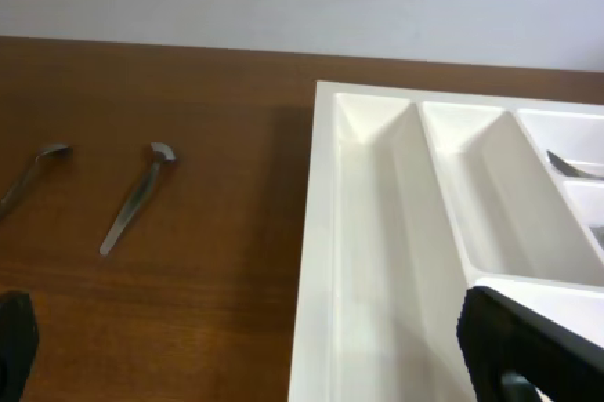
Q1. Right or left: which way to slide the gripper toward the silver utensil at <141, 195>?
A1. left

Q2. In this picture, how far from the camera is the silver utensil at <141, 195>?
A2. roughly 370 millimetres

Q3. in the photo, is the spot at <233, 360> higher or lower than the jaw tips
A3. lower

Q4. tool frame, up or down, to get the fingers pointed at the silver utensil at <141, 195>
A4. down

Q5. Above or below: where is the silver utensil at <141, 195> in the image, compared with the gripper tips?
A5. above

